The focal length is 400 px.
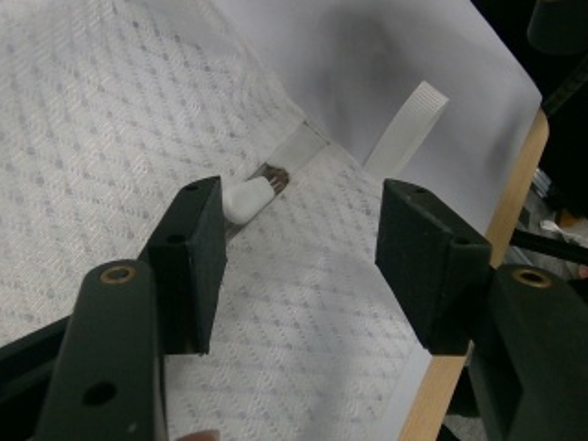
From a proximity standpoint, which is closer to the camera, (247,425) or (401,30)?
(247,425)

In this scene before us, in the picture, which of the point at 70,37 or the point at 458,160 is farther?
the point at 458,160

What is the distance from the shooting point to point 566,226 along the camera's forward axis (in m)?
1.447

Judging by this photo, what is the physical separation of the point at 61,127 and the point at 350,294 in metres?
0.105

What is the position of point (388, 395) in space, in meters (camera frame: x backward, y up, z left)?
(-0.136, -0.059, -0.032)

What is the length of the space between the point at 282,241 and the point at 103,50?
0.083 m

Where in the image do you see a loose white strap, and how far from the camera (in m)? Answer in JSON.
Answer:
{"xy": [405, 127], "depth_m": 0.132}

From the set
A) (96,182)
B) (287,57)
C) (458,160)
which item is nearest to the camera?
(96,182)

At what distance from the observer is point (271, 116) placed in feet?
0.468

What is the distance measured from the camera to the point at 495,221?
0.217m

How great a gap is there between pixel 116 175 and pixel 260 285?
0.175 feet

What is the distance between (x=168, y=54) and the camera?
0.439 feet

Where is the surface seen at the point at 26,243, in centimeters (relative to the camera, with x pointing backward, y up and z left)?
(-9.6, -0.6, 6.7)

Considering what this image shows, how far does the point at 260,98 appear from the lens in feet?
0.471

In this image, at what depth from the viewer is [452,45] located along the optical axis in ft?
0.767

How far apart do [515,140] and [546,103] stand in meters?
0.093

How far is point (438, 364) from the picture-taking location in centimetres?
15.8

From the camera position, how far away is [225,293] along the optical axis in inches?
4.63
